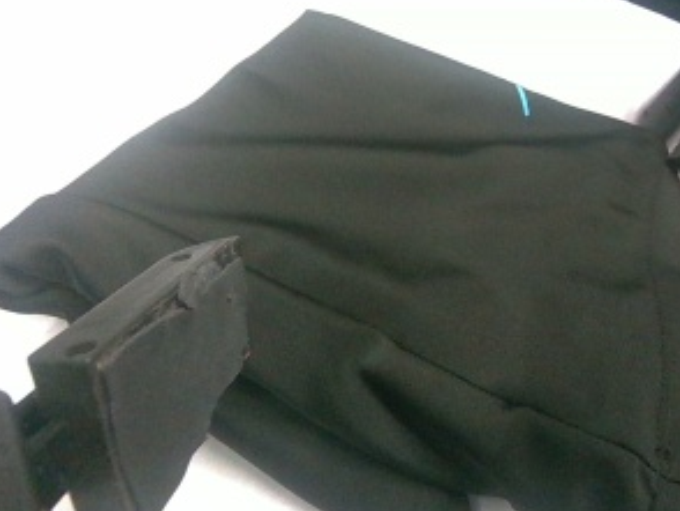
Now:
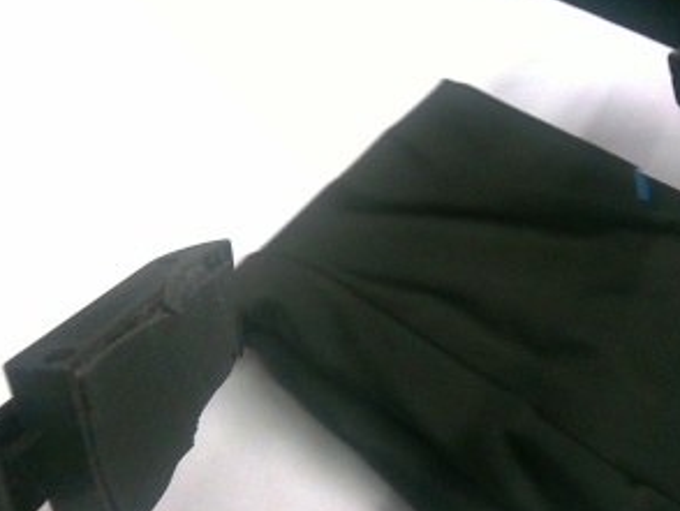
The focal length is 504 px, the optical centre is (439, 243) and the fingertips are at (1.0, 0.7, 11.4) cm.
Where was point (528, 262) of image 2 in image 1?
[397, 188]
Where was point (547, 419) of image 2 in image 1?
[407, 349]
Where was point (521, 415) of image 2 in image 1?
[376, 347]
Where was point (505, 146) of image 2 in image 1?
[374, 74]
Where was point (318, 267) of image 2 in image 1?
[126, 208]
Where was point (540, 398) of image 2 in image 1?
[398, 327]
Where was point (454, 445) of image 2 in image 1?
[295, 387]
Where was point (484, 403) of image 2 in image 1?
[331, 338]
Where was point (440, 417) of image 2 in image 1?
[277, 358]
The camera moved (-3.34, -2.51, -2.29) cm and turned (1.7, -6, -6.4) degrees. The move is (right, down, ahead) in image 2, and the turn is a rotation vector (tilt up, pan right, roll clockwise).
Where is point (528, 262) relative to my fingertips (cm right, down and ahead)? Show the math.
Same point in image 1: (397, 188)
Lens distortion: small
Without the rotation = (397, 188) rotated by (-1.7, 6, 6.4) degrees = (455, 202)
Parallax in x = 455 - 528 = -73 px
Pixels from centre = 455 - 439 = 16 px
Depth = (focal length * move right - pixels from centre * move ahead) / parallax = (504 * (-3.34) - 16 * (-2.29)) / (-73) = (-1683.36 - (-36.64)) / (-73) = -1646.72 / (-73) = 22.6 cm
Right of the camera = (x - centre x) * depth / focal length = (528 - 439) * 22.6 / 504 = 4.0 cm
Down from the camera = (y - centre y) * depth / focal length = (262 - 243) * 22.6 / 504 = 0.9 cm
Offset = (right, down, depth) - fingertips = (4.0, 0.9, 22.6) - (1.0, 0.7, 11.4) = (3.0, 0.2, 11.2) cm
Would closing now pinch that exact spot? no
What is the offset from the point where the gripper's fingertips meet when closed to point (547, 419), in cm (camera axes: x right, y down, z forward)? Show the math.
Same point in image 1: (407, 349)
Lens distortion: small
Without the rotation = (407, 349) rotated by (-1.7, 6, 6.4) degrees = (447, 363)
Parallax in x = 447 - 547 = -100 px
Pixels from centre = 447 - 439 = 8 px
Depth = (focal length * move right - pixels from centre * move ahead) / parallax = (504 * (-3.34) - 8 * (-2.29)) / (-100) = (-1683.36 - (-18.32)) / (-100) = -1665.04 / (-100) = 16.7 cm
Right of the camera = (x - centre x) * depth / focal length = (547 - 439) * 16.7 / 504 = 3.6 cm
Down from the camera = (y - centre y) * depth / focal length = (419 - 243) * 16.7 / 504 = 5.8 cm
Offset = (right, down, depth) - fingertips = (3.6, 5.8, 16.7) - (1.0, 0.7, 11.4) = (2.6, 5.1, 5.3) cm
Would closing now pinch that exact spot? no
